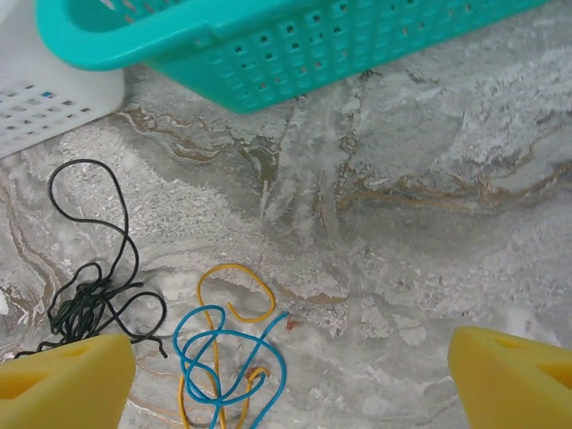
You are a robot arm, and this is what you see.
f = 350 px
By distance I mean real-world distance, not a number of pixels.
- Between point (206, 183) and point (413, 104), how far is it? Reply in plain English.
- Around 0.127 m.
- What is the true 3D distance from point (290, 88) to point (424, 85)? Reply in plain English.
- approx 0.076 m
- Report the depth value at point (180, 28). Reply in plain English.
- Estimated at 0.105 m.
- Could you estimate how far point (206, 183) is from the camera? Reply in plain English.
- 0.211 m, roughly.
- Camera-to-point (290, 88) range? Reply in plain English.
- That's 0.191 m.
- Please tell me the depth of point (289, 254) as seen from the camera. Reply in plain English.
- Somewhere near 0.188 m.
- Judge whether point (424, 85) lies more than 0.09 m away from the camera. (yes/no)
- Yes
